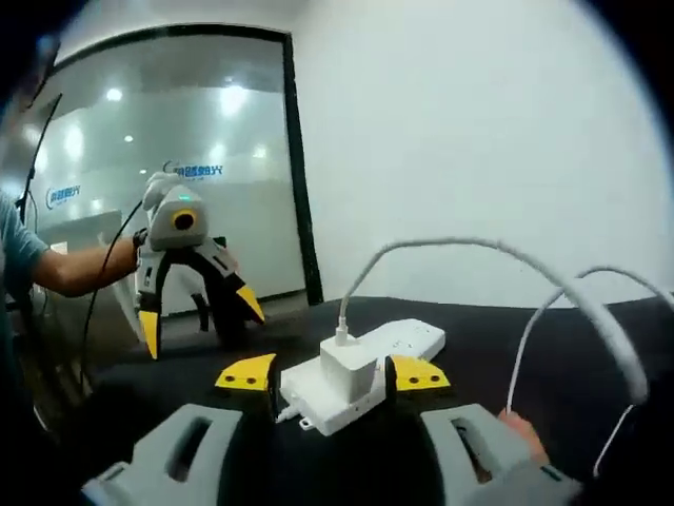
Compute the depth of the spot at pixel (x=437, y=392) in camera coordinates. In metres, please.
0.066 m
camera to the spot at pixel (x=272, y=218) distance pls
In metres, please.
0.859 m
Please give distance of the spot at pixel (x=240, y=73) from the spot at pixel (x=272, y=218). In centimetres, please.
80.1 cm
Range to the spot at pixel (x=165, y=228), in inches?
7.3 in
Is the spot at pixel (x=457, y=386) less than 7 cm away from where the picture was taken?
no
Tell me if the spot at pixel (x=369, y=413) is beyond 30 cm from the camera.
no
